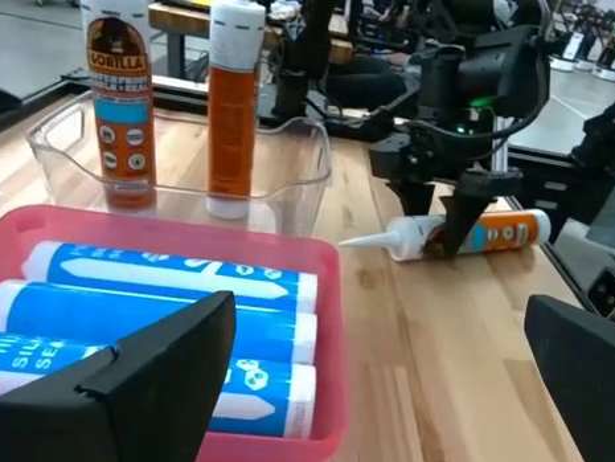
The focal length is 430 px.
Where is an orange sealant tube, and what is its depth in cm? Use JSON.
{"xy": [224, 200], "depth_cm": 37.1}
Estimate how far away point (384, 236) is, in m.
0.49
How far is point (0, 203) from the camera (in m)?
0.44
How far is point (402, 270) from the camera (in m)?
0.48
